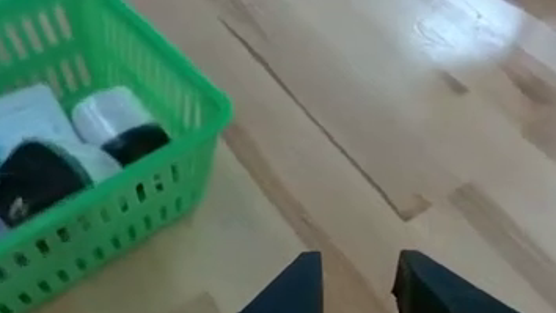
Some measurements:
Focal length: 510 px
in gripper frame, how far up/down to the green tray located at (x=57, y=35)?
Up by 4.1 cm
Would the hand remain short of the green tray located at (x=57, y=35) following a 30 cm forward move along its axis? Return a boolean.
False
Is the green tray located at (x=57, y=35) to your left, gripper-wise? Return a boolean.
True
